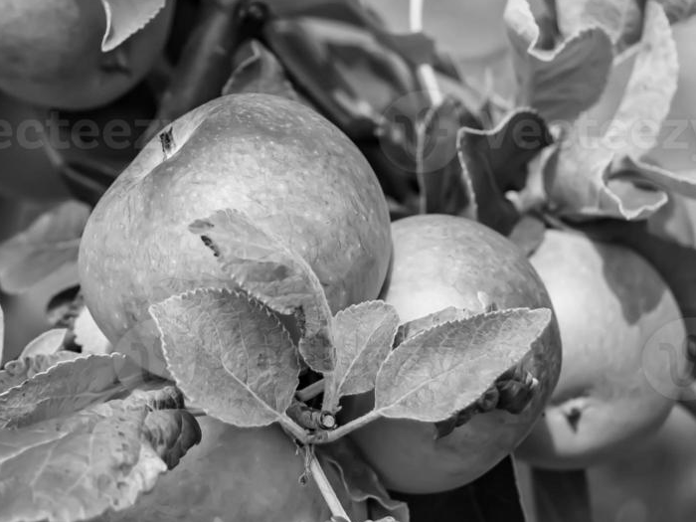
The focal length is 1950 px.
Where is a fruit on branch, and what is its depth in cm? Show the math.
Position in the image: (249, 182)
Opposite edges: (80, 261), (369, 167)
Size in the image = √((369 − 80)² + (261 − 167)²) = 304 px
Actual size ≈ 7.5 cm
Distance = focal length × actual size / size in the image = 1950 × 7.5 / 304 = 48.1 cm
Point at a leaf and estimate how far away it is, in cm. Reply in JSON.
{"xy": [30, 466], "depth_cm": 42.7}
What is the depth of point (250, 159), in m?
0.480
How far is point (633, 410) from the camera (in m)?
0.553
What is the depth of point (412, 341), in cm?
45.1
